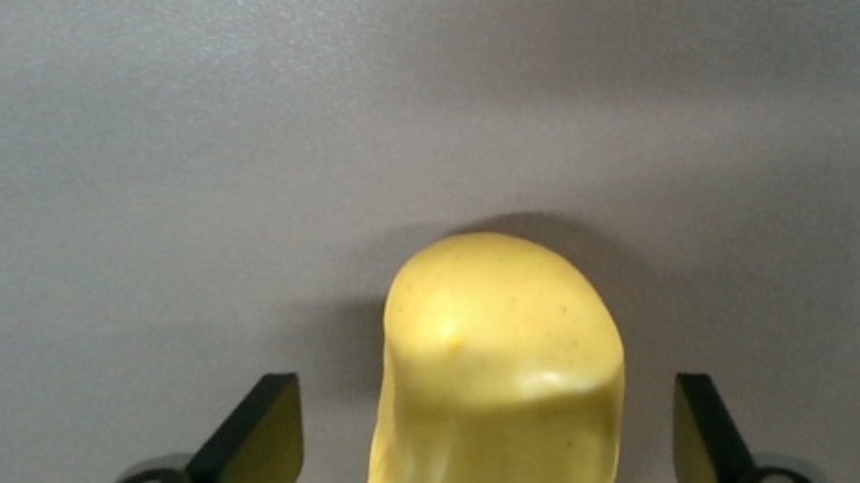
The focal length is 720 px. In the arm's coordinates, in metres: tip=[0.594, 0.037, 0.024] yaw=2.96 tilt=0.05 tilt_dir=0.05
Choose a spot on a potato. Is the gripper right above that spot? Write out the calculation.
Potato: pixel (493, 409)
Going straight down, the gripper lands at: (487, 428)
Offset right in the image ≈ 0.004 m
Offset up in the image ≈ 0.018 m
Image right, in the arm's axes = (cos(yaw), sin(yaw)) = (cos(2.96), sin(2.96)) = (-0.984, 0.181)
Image up, in the arm's axes = (-sin(yaw), cos(yaw)) = (-0.181, -0.984)
Move = offset right × image right + offset up × image up = 0.004 × (-0.984, 0.181) + 0.018 × (-0.181, -0.984) = (-0.007, -0.017) m
New position = tip + move = (0.594, 0.037) + (-0.007, -0.017) = (0.587, 0.020) m
Distance to move = √((-0.007)² + (-0.017)²) = 0.018 m
Lined up (within 0.02 m)? 0.018 < 0.02, so yes
